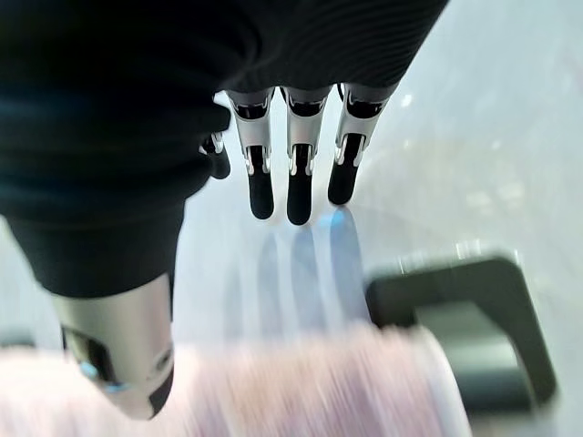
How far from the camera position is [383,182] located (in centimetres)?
18.1

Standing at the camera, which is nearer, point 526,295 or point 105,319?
point 105,319

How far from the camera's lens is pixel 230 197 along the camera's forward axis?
22.1 cm

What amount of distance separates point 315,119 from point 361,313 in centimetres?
11.4

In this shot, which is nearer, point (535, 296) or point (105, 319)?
point (105, 319)

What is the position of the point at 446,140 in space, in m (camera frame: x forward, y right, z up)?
(0.171, 0.101, 0.055)

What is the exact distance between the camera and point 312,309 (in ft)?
0.607

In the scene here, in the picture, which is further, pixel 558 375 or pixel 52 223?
pixel 558 375

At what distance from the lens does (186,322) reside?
220 mm

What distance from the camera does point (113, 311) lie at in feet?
0.209

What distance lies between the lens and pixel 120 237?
0.056 meters

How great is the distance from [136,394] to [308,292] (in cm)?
12.4

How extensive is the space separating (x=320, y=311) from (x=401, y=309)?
0.157 ft

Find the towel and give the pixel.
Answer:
(301,392)

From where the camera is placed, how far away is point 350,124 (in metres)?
0.125

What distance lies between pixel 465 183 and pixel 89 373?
0.191 metres

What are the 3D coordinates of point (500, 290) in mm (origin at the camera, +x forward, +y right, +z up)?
(149, 116, -30)

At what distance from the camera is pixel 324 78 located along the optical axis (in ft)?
0.282
